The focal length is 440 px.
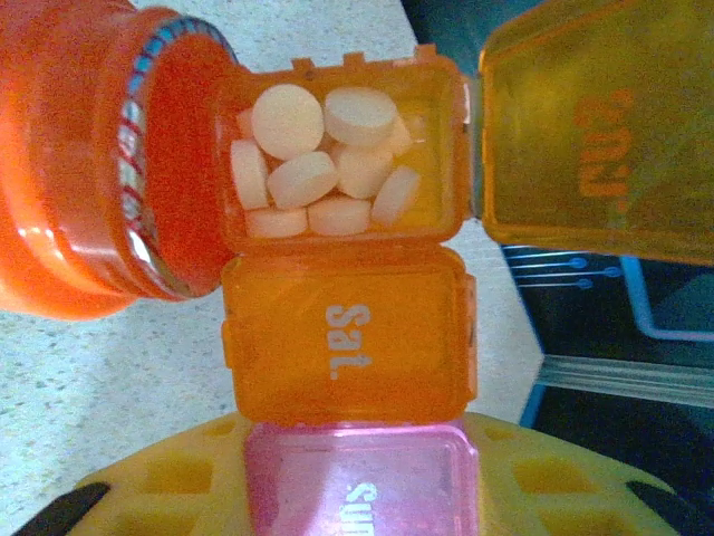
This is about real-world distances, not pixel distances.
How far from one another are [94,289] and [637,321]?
2.258 ft

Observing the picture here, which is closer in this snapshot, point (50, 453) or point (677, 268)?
point (50, 453)

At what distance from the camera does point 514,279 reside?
670 mm

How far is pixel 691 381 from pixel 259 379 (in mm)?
713

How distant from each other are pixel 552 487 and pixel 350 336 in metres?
0.041

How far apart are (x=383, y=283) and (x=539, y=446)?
0.127 feet

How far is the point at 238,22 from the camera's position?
32.5cm

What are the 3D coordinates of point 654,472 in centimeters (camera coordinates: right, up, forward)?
(37.5, -25.4, 54.8)

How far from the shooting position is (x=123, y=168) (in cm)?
5.1

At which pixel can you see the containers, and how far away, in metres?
(346, 335), 0.069 metres

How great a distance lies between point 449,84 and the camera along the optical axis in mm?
66

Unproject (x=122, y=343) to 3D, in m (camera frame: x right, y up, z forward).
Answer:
(-0.141, -0.042, 0.259)

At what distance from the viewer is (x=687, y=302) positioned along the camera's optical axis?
54.6 centimetres

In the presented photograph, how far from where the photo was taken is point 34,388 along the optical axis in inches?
8.94

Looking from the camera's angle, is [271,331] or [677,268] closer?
[271,331]

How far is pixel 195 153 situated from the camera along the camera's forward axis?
6.3 centimetres

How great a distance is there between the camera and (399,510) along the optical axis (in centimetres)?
7.2
